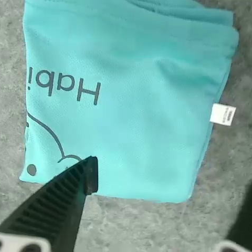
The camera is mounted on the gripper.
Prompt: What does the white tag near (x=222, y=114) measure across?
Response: 1.8 cm

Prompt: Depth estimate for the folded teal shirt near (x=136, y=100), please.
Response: 20.0 cm

